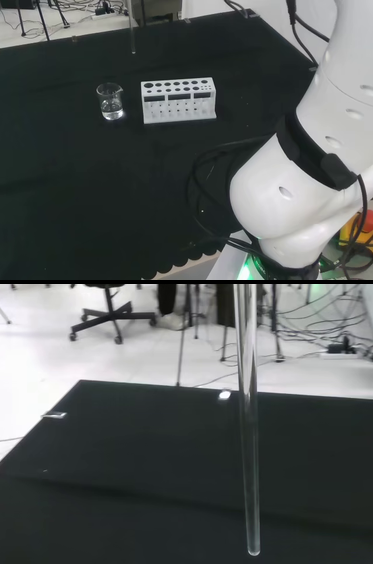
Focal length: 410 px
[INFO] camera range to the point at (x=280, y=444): 27.7 inches.
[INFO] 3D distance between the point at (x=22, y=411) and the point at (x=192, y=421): 64.8 inches.
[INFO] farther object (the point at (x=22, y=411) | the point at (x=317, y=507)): The point at (x=22, y=411).
